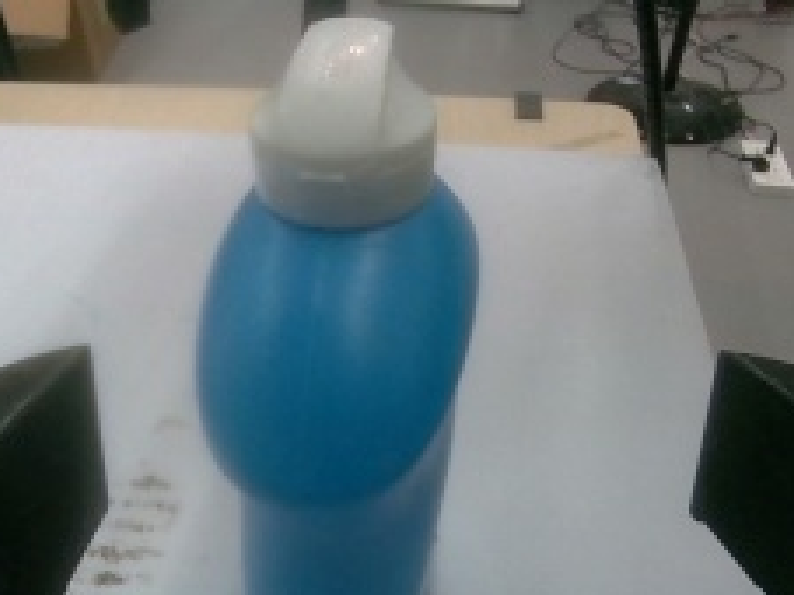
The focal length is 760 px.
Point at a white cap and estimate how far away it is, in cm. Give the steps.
Location: (344, 120)
Edge pixels: (344, 19), (344, 225)
Size in pixels = 225 - 19 = 206 px
Actual size ≈ 3.6 cm
Distance from the camera = focal length * actual size / size in pixels = 760 * 3.6 / 206 = 13.3 cm
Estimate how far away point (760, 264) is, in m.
1.42
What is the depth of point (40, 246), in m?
0.45
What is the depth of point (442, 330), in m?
0.13
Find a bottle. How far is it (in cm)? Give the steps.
Location: (337, 309)
Edge pixels: (197, 377), (453, 412)
Size in pixels = sqrt((453 - 197)^2 + (412 - 377)^2) = 258 px
Actual size ≈ 4.7 cm
Distance from the camera = focal length * actual size / size in pixels = 760 * 4.7 / 258 = 13.8 cm
